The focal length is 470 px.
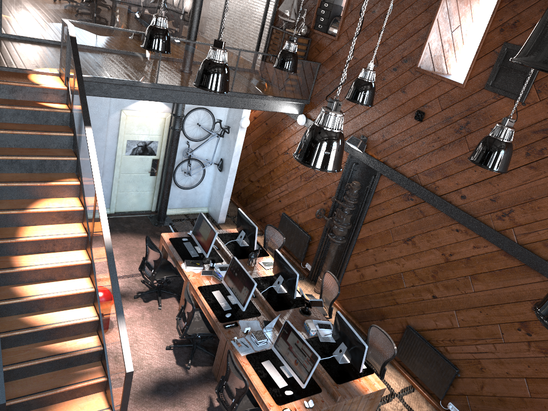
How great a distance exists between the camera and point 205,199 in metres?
10.9

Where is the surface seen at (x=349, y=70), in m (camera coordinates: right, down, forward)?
(1.35, -2.40, 8.45)

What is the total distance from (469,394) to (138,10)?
8399 millimetres

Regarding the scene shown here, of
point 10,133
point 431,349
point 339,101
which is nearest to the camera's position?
point 339,101

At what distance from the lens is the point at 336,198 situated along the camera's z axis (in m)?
8.81

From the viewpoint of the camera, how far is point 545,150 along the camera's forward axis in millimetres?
5796

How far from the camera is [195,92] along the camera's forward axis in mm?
8098

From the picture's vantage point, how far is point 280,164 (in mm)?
10266

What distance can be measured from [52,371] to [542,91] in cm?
661

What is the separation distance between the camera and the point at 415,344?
292 inches

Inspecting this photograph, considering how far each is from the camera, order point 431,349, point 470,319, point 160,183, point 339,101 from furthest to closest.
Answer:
point 160,183, point 431,349, point 470,319, point 339,101

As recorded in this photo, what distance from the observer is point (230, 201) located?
39.1 ft

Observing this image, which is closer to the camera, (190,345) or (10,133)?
(10,133)

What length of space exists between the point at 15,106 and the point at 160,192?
4.59 meters

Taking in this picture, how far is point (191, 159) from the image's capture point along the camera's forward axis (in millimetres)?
9953

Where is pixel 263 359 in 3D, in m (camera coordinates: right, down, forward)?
(-0.14, 2.00, 6.16)

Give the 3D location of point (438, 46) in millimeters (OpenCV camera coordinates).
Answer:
(2524, -2433, 7278)

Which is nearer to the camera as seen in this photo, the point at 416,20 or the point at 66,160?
the point at 66,160

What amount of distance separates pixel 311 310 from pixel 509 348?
2.78 meters

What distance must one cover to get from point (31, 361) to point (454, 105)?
6264 millimetres

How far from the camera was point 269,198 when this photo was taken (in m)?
10.6

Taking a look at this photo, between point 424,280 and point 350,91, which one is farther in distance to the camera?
point 424,280

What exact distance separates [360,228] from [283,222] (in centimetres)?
218
